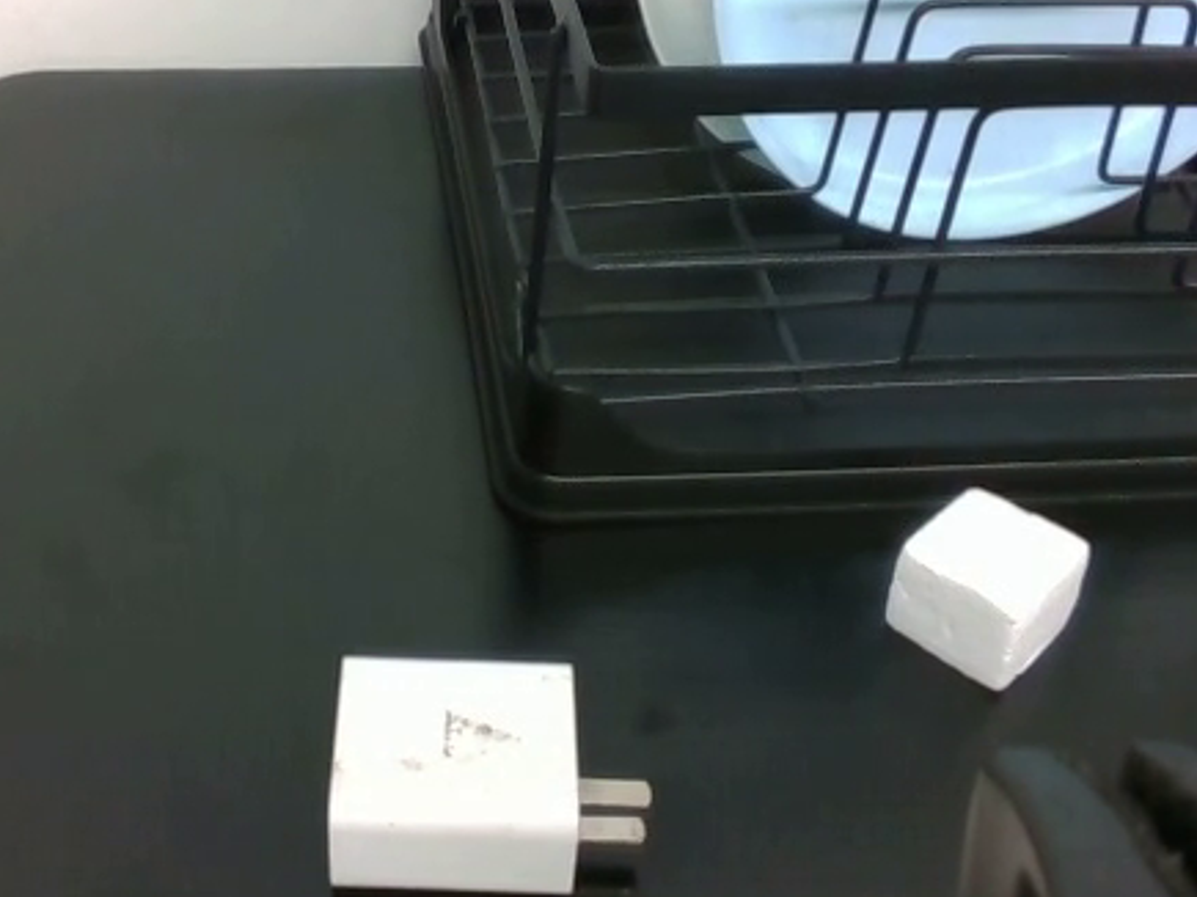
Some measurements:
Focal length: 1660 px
the white cube at (x=986, y=584)_width: 4.5 centimeters.
estimated 3D distance, the white cube at (x=986, y=584) to the white charger at (x=460, y=777): 14.7 centimeters.
the white charger at (x=460, y=777) real width: 6.8 centimeters.
the white cube at (x=986, y=584) distance to camera: 41.7 centimeters.
